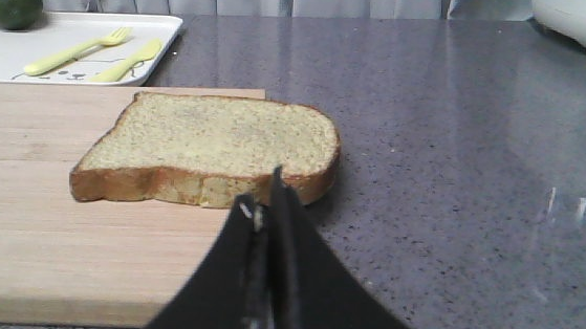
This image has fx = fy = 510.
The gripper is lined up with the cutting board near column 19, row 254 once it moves 112 mm left and 83 mm down.
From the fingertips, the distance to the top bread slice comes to 182 mm.
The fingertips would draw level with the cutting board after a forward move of 98 mm.
